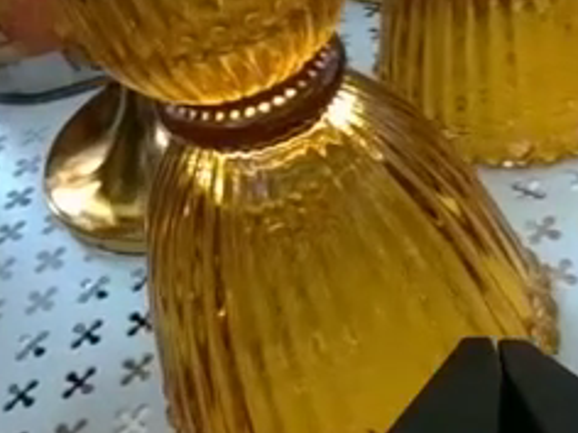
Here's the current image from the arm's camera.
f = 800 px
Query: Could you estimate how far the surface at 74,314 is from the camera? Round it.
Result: 7 in
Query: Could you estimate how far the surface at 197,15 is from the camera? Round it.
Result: 4 in
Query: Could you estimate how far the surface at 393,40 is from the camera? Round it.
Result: 7 in
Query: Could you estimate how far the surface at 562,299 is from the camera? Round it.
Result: 6 in
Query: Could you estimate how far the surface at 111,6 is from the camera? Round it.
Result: 4 in
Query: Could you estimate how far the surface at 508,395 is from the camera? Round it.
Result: 3 in
